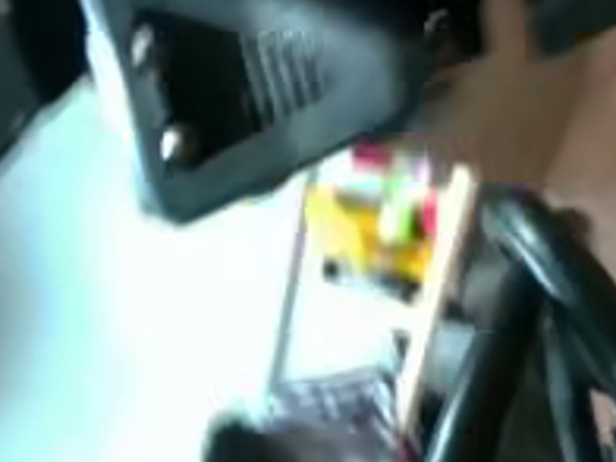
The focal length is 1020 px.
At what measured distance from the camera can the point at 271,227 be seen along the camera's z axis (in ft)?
9.063

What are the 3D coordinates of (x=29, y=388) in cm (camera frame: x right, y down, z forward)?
(-78.5, 45.0, 300.2)

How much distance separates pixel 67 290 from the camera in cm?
288.7

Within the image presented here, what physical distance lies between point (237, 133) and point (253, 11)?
0.034 metres

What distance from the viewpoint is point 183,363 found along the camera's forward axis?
115.70 inches

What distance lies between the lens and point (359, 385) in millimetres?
2716

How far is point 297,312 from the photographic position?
283.6cm

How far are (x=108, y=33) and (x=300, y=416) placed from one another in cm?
263.0

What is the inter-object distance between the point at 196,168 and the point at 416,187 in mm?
2196

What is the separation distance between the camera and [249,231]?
9.095ft

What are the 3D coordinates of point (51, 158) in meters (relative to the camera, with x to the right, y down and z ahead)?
(-0.657, -0.187, 2.738)

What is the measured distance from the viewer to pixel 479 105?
0.911 meters

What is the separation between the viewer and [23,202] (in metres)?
2.797

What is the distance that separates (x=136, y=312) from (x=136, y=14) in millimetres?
2734

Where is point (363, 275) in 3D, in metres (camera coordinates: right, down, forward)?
(0.138, 0.106, 2.455)

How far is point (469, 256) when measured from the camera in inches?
90.68
